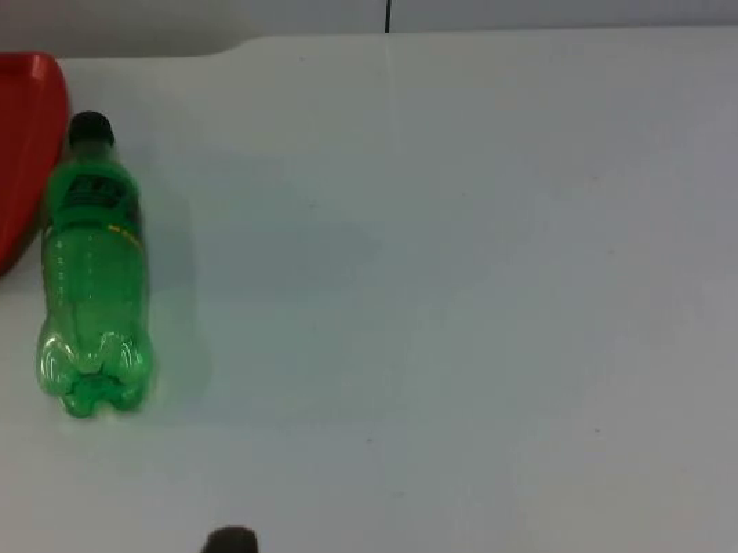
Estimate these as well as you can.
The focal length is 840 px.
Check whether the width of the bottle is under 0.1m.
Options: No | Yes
Yes
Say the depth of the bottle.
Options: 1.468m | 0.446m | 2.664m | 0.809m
0.446m
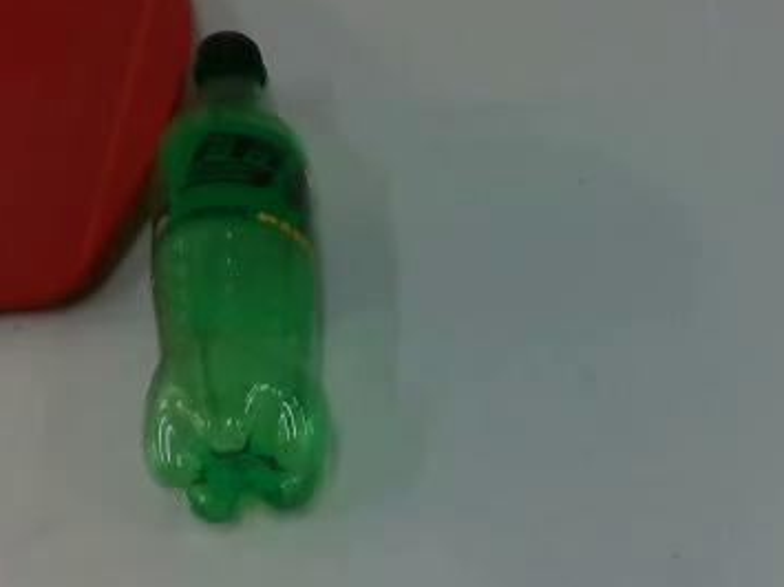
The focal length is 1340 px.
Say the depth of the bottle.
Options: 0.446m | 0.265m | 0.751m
0.446m
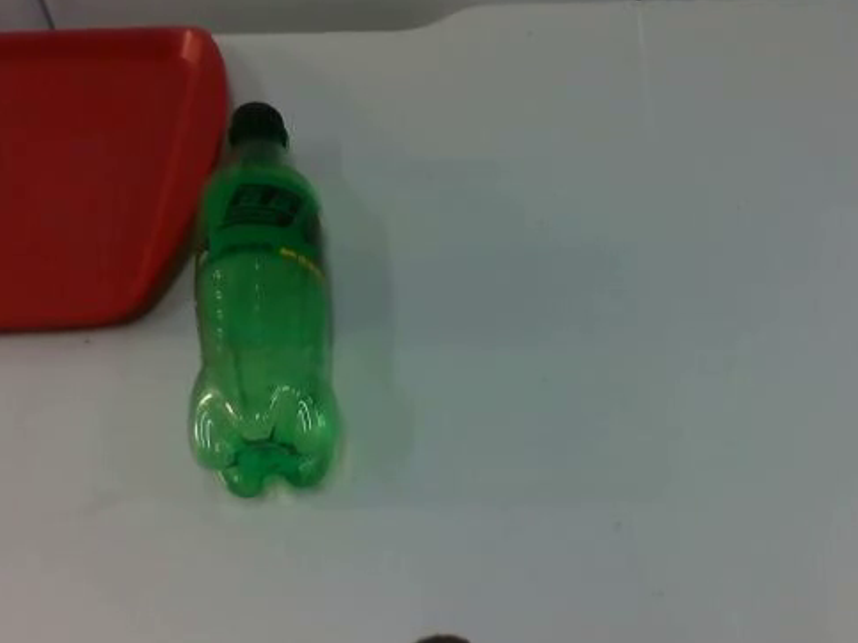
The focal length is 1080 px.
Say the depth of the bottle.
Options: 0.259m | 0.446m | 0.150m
0.446m
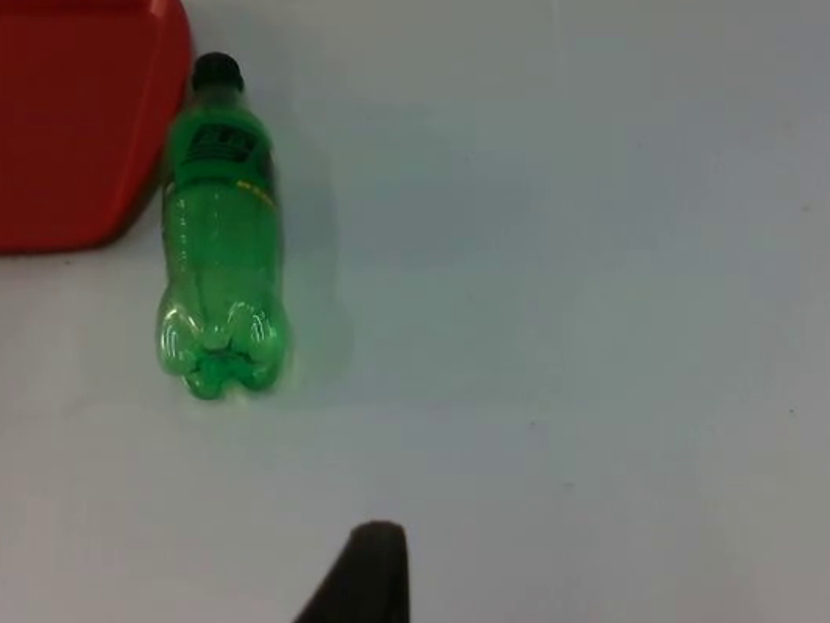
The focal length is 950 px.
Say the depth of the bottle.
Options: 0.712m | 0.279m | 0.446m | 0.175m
0.446m
